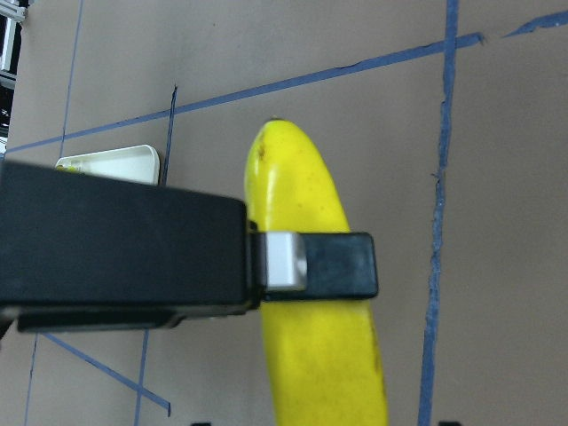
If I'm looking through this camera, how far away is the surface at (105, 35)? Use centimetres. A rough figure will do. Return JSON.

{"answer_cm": 79}

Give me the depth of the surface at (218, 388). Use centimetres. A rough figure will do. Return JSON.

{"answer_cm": 47}

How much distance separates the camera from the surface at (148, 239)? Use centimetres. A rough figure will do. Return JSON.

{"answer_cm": 9}

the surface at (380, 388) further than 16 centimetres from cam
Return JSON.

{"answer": false}

